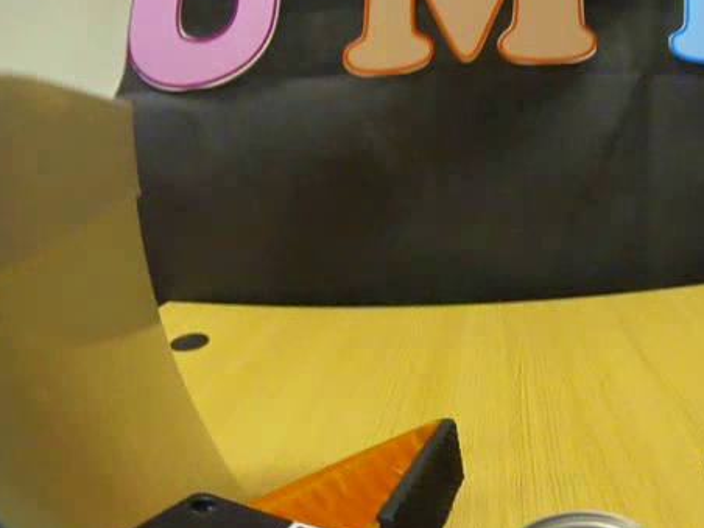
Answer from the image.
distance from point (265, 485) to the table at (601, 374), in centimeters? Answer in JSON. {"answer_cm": 32.8}
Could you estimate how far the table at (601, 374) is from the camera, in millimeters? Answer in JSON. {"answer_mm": 418}
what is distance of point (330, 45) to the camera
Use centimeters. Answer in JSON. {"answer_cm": 57.5}
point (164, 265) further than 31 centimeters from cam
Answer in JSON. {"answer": true}
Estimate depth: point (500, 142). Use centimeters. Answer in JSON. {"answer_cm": 58.8}
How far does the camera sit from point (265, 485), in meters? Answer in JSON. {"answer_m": 0.359}
